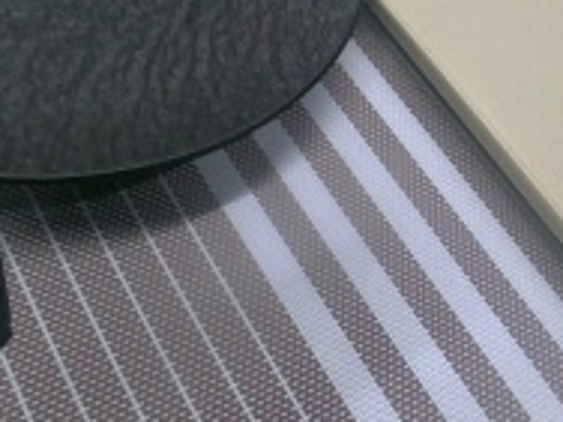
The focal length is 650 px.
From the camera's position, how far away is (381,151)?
0.225 metres

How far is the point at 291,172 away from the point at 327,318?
0.052 meters

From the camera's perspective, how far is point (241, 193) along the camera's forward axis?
0.209 m

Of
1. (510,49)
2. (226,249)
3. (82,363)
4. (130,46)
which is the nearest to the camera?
(82,363)

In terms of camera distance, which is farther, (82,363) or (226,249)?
(226,249)

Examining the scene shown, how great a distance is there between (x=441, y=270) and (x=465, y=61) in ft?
0.293

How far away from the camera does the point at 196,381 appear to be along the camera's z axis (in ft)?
0.577

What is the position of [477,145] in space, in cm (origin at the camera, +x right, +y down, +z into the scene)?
(6.9, -2.3, 23.2)

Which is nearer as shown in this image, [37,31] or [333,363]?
[333,363]

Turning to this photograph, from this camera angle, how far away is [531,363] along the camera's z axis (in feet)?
0.629

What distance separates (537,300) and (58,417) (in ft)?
0.480

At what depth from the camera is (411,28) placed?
0.245 meters

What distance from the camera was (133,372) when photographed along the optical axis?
17.5 centimetres

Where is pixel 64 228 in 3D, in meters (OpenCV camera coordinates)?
(-0.065, 0.006, 0.195)

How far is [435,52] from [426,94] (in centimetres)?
1.9

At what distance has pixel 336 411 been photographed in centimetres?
17.7

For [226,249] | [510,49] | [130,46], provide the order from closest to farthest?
[226,249] < [130,46] < [510,49]

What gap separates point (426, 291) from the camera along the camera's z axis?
0.654ft

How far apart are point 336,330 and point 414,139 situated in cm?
7.9

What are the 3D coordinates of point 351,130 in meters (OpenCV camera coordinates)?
(0.024, -0.028, 0.228)

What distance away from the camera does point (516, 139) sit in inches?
9.15

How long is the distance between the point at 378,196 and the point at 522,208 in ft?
0.164

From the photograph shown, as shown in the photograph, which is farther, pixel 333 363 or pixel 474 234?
pixel 474 234
